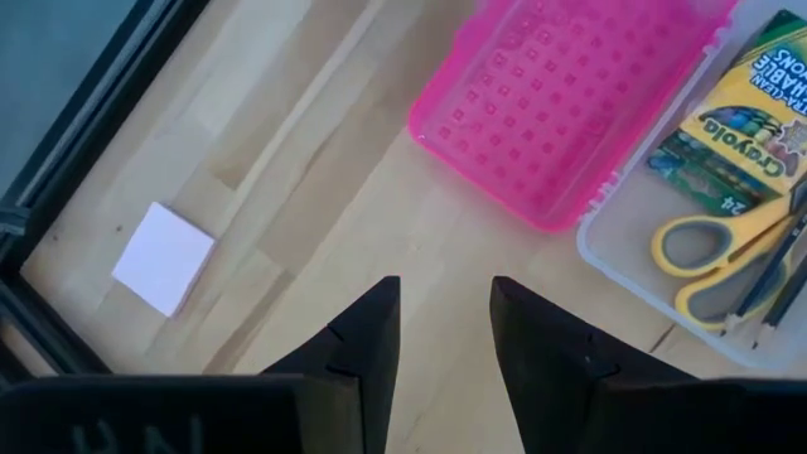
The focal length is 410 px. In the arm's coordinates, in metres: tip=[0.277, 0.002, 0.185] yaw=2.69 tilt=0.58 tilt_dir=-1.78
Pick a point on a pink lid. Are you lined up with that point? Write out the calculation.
Pink lid: pixel (569, 93)
Where the gripper would land: (465, 314)
Gap right in the picture ~ 0.082 m
Gap up in the picture ~ 0.159 m
Picture right, in the arm's axes = (cos(yaw), sin(yaw)) = (cos(2.69), sin(2.69)) = (-0.900, 0.436)
Picture up, in the arm's axes = (-sin(yaw), cos(yaw)) = (-0.436, -0.900)
Move = gap right * picture right + gap up * picture up = 0.082 * (-0.900, 0.436) + 0.159 * (-0.436, -0.900) = (-0.143, -0.107) m
New position = tip + move = (0.277, 0.002) + (-0.143, -0.107) = (0.134, -0.105) m
Length of the move = sqrt((-0.143)**2 + (-0.107)**2) = 0.179 m
Lined up (within 0.02 m)? 0.179 >= 0.02, so no
